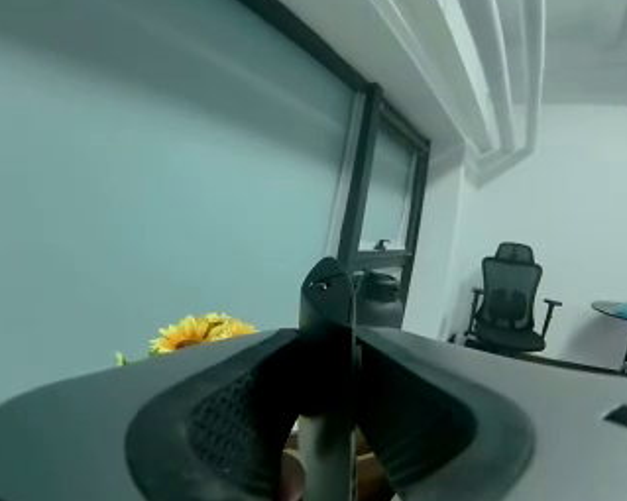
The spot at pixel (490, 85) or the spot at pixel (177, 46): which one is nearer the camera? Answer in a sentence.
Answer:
Between the spot at pixel (490, 85) and the spot at pixel (177, 46), the lens is nearest to the spot at pixel (177, 46).
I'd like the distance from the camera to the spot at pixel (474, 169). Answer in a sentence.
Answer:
The z-distance from the camera to the spot at pixel (474, 169) is 236 centimeters.
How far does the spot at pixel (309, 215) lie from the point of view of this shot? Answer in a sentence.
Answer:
In this image, the depth of the spot at pixel (309, 215) is roughly 123 centimeters.
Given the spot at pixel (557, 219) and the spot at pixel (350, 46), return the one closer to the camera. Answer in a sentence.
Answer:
When the spot at pixel (557, 219) and the spot at pixel (350, 46) are compared by distance to the camera, the closer is the spot at pixel (350, 46).
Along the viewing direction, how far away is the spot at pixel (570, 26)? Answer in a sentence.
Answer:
The camera is separated from the spot at pixel (570, 26) by 167 centimeters.
